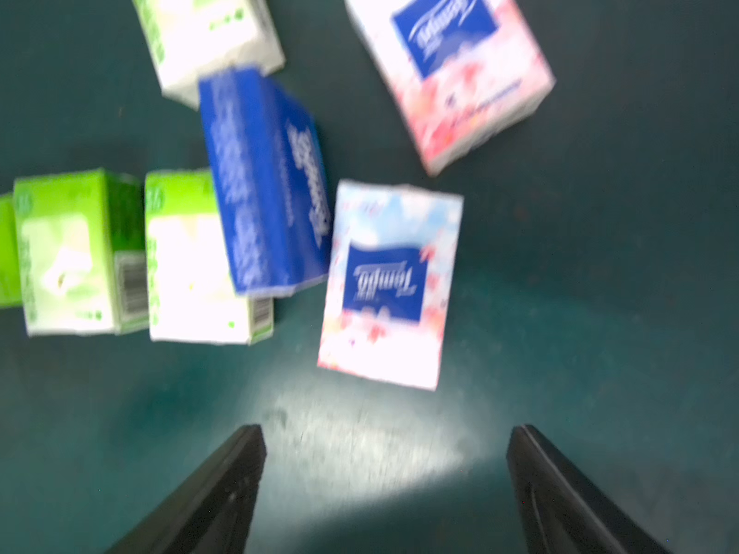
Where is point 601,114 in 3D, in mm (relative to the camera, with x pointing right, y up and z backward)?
(106, 69, -140)

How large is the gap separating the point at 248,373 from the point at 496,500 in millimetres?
146

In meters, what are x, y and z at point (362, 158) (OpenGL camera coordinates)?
(-0.004, 0.057, -0.160)

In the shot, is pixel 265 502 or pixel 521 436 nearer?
pixel 521 436

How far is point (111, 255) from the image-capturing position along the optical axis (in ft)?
0.51

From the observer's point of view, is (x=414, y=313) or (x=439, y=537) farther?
(x=439, y=537)

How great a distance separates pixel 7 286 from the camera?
0.542 ft

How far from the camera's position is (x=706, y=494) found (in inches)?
5.61

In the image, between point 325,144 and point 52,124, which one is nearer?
point 325,144

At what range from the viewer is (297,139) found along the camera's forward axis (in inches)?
5.01

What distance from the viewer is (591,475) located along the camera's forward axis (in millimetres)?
151

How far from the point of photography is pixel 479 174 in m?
0.15

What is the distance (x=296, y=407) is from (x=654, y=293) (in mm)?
185

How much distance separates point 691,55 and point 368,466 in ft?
0.78

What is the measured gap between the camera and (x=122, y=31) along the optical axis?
0.588ft

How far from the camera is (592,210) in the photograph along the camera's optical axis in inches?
5.62

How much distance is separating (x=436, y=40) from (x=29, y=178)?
10.04 inches
